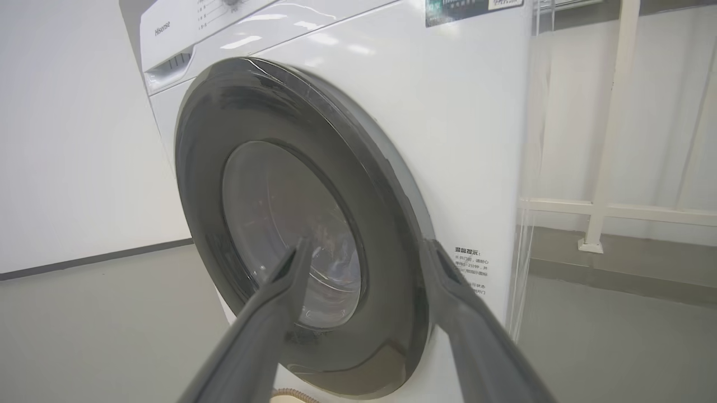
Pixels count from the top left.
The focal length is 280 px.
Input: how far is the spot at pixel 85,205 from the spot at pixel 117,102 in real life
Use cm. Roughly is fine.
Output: My estimate is 63 cm.
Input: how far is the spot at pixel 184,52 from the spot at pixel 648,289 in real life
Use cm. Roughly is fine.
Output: My estimate is 130 cm.
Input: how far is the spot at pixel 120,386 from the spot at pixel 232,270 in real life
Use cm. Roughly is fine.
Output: My estimate is 64 cm.
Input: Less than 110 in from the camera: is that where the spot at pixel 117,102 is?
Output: Yes.
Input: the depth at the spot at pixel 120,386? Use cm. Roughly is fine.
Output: It's 76 cm away.
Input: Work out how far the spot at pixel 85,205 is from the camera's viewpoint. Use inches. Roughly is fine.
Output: I'd estimate 61 in.
